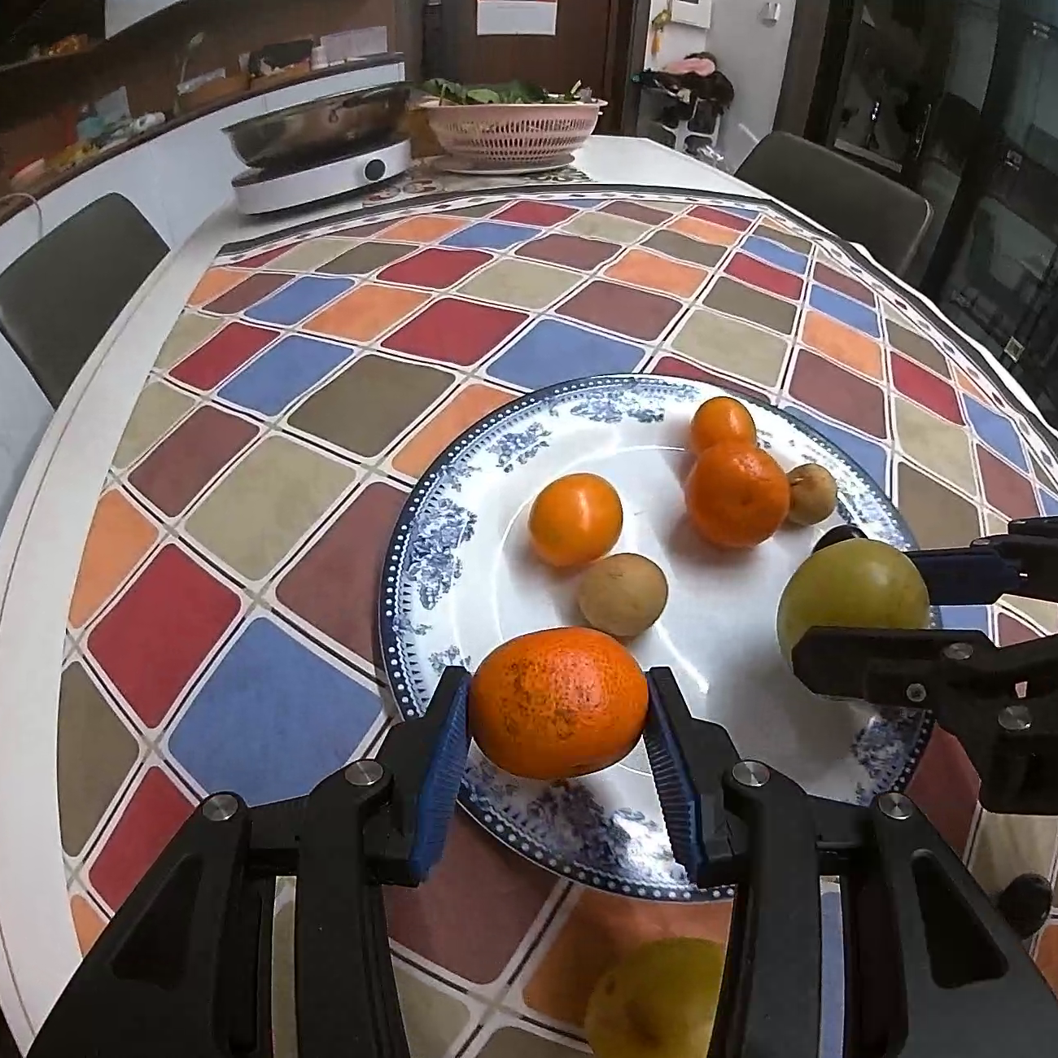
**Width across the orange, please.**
3.9 cm.

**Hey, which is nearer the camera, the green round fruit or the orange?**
The orange.

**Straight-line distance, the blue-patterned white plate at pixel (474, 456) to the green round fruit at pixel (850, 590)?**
14.7 cm.

